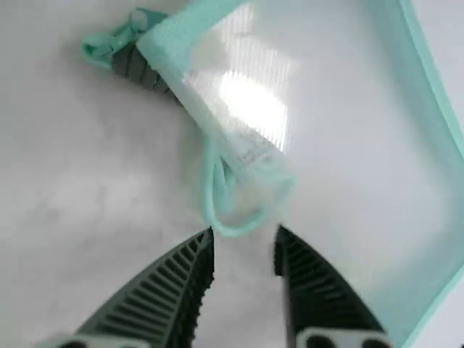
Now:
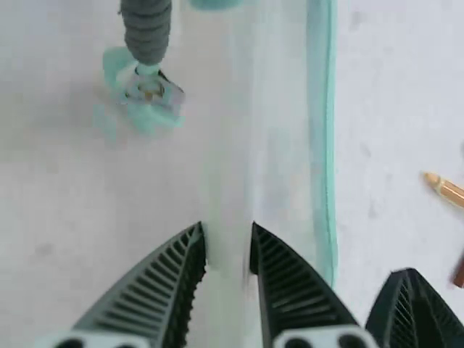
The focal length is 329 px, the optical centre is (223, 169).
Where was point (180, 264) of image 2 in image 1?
on the gripper
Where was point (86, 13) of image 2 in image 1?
out of view
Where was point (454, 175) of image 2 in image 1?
out of view
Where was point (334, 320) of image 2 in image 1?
on the gripper
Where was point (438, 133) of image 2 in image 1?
out of view
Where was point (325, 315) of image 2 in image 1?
on the gripper
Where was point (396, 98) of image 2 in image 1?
out of view
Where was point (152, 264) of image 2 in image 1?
on the gripper
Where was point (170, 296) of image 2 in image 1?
on the gripper
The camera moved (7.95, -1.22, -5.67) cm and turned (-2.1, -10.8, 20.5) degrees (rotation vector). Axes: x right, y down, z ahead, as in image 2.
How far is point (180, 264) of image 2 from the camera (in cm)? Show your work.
Match in image 1: it moves with the camera, so can't triangulate
Estimated depth ≈ 10.5 cm
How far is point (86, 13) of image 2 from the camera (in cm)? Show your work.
Match in image 1: out of view, so can't triangulate
Estimated depth ≈ 18.0 cm
